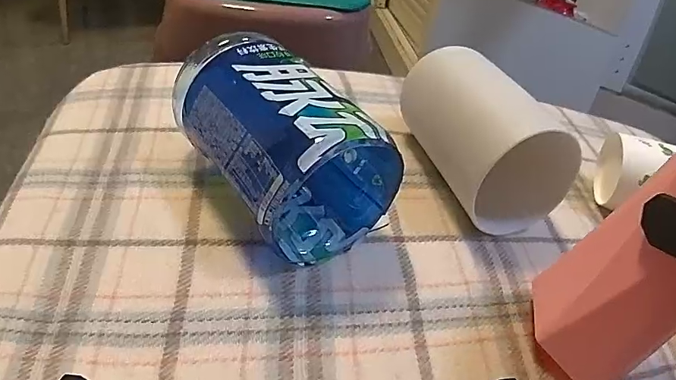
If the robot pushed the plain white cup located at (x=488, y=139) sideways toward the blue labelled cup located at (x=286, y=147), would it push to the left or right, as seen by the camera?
left
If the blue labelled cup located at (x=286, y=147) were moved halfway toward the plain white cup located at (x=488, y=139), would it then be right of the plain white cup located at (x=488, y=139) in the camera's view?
no
